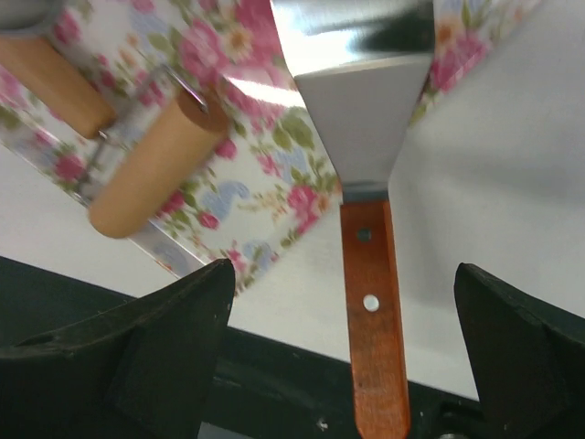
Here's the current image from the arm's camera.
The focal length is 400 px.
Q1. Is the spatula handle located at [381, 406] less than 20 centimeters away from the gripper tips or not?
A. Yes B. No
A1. A. Yes

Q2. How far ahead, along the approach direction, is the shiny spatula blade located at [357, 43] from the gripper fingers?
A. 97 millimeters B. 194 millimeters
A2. A. 97 millimeters

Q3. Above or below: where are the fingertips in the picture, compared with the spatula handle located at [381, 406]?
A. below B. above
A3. B. above

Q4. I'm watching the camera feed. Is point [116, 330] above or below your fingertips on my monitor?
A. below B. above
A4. A. below

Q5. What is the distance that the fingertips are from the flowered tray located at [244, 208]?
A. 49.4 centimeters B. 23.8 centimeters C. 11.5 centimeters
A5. C. 11.5 centimeters

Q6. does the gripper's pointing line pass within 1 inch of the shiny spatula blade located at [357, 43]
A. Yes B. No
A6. B. No

